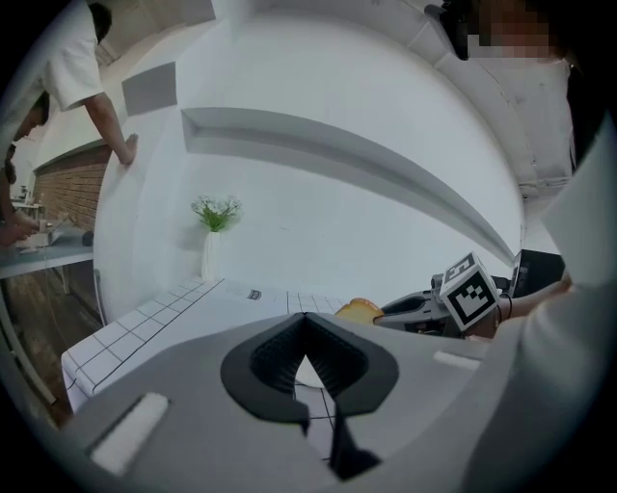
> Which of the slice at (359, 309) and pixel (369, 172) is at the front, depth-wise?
The slice at (359, 309) is closer to the camera.
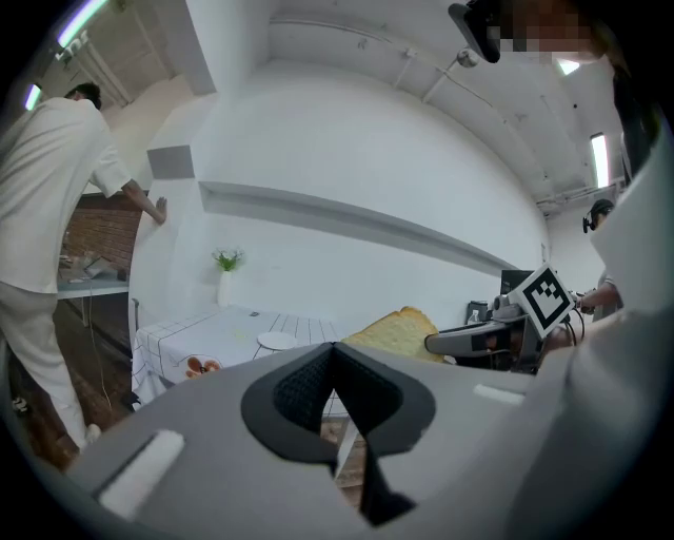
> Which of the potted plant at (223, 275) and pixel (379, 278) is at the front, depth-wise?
The potted plant at (223, 275) is closer to the camera.
